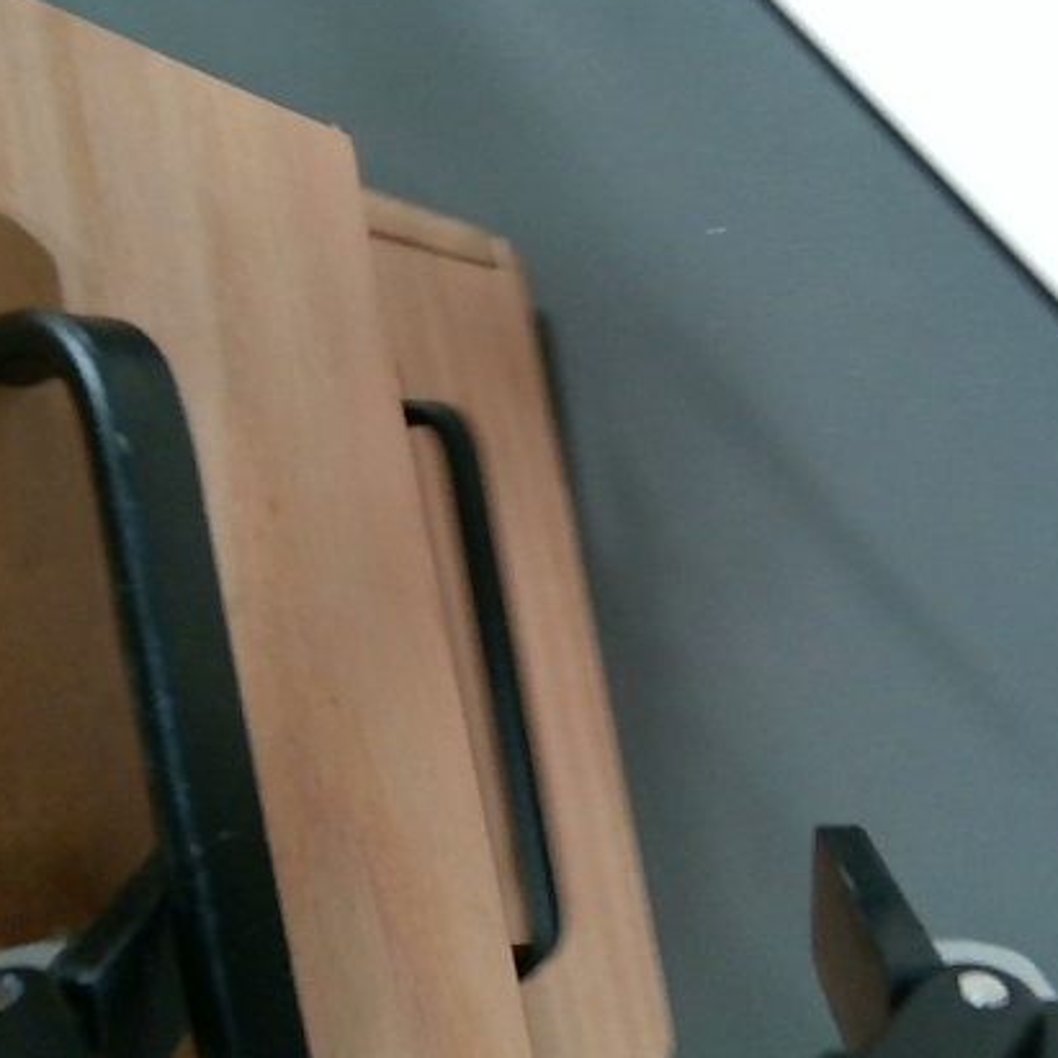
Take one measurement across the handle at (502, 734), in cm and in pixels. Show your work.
Physical size ≈ 16.8 cm
Edges: (435, 402), (547, 957)
Size in the image = √((547 − 435)² + (957 − 402)²) = 566 px
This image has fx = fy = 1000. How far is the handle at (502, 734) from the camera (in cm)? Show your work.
Depth = focal length × physical size / size in the image = 1000 × 16.8 / 566 = 29.7 cm
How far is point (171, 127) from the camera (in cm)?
18.9
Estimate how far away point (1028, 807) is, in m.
0.34
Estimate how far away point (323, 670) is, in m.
0.19
